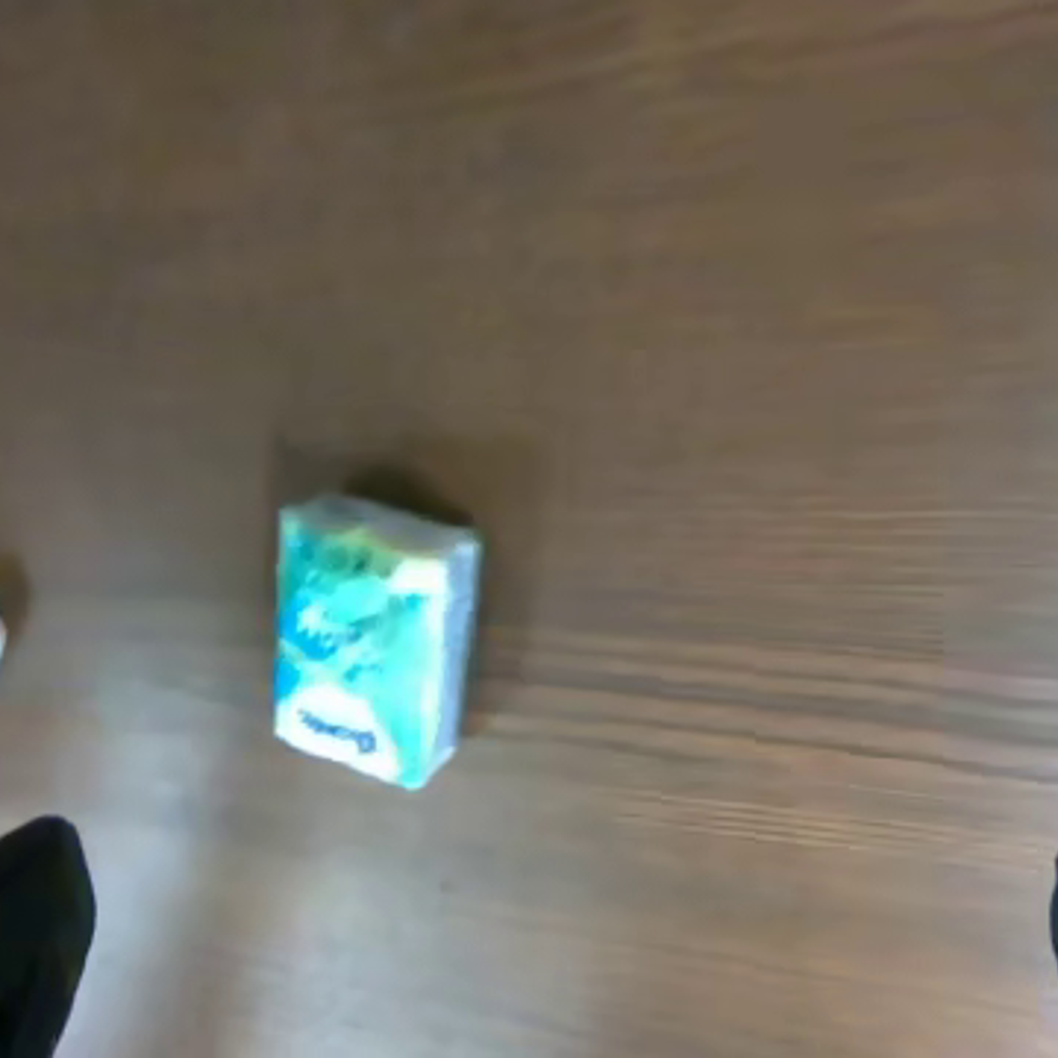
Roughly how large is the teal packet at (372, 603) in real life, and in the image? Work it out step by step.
Physical span ≈ 7.5 cm
Endpoints: (354, 767), (383, 507)
Apparent span = √((383 - 354)² + (767 - 507)²) = 262 px
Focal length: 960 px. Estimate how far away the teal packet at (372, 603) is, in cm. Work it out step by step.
Distance from the camera = focal length · physical span / apparent span = 960 · 7.5 / 262 = 27.5 cm
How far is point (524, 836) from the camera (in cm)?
29.7
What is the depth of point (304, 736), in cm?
27.9
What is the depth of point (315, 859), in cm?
33.3
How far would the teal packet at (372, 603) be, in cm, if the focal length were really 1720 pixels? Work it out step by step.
Distance from the camera = focal length · physical span / apparent span = 1720 · 7.5 / 262 = 49.2 cm
